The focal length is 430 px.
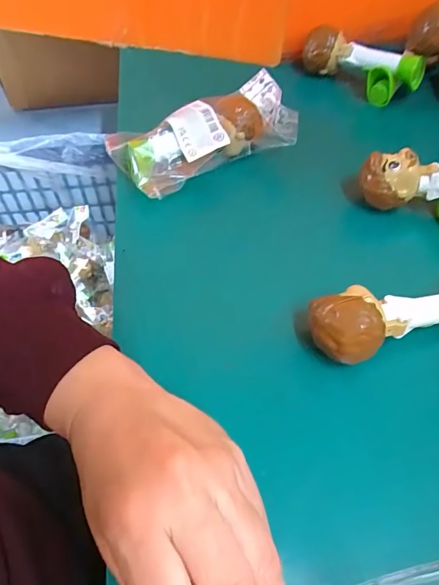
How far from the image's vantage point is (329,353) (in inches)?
10.42

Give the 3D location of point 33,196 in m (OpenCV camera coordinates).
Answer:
(-0.421, -0.216, 0.975)

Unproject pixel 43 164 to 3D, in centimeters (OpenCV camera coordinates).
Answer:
(-36.0, -26.1, 88.0)

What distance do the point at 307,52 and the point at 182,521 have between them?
0.455m

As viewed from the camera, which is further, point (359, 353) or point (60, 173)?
point (60, 173)

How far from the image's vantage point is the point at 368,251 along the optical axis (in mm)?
393

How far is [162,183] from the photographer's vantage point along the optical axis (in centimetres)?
33.0

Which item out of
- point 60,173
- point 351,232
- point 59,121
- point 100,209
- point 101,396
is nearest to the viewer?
point 101,396

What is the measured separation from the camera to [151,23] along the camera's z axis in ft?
1.677

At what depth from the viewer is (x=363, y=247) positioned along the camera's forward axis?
39.4 centimetres

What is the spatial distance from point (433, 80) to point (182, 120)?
0.280 m

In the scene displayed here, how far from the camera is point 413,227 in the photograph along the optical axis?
36.6cm

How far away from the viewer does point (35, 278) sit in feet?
0.861

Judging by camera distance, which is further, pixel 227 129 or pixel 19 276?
pixel 227 129

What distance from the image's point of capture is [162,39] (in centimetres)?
53.8

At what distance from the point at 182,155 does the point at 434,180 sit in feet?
0.647

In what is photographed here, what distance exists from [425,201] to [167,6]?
374 mm

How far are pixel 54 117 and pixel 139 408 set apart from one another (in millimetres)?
1660

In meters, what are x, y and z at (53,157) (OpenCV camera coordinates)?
(-0.342, -0.278, 0.888)

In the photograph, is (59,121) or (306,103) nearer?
(306,103)

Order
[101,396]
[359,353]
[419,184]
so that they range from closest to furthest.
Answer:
[101,396], [359,353], [419,184]

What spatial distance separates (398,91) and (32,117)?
5.031 ft

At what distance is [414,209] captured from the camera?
0.360 metres
